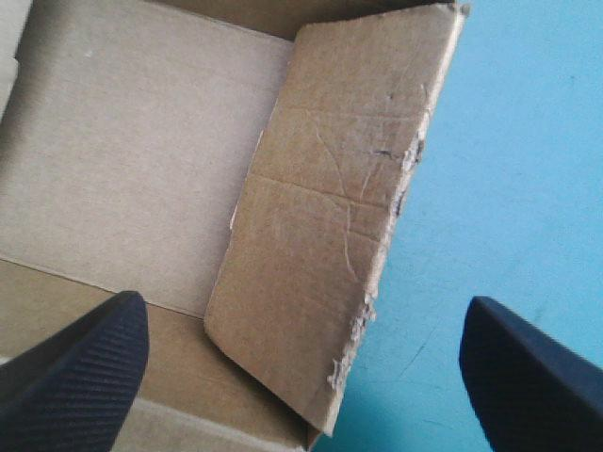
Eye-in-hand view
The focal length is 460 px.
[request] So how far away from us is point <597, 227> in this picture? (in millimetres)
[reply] 291 mm
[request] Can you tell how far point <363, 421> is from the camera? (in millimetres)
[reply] 291 mm
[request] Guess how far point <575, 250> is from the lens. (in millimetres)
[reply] 291 mm
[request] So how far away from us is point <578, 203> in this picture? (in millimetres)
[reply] 291 mm
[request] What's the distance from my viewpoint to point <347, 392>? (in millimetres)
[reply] 292 mm
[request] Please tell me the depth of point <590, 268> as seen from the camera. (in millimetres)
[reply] 291 mm
